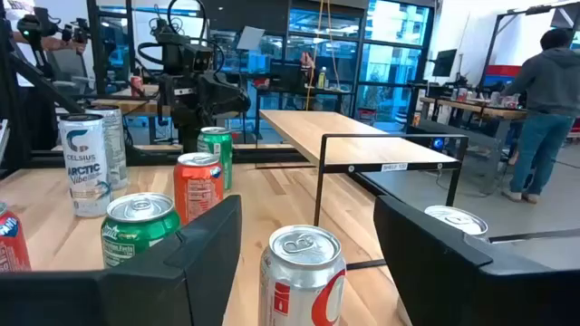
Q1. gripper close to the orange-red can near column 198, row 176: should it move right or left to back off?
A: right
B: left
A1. A

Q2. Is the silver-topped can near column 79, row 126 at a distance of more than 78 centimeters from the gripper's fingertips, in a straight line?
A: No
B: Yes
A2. A

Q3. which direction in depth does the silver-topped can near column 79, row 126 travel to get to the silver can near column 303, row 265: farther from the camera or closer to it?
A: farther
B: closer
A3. B

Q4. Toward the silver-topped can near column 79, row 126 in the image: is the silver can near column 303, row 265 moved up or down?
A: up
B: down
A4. A

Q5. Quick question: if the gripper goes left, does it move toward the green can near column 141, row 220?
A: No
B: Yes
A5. B

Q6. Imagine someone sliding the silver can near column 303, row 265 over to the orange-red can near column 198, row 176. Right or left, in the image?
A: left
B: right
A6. A

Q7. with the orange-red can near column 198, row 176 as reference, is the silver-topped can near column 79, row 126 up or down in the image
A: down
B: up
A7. B

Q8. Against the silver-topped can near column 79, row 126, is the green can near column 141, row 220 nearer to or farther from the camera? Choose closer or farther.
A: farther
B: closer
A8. B

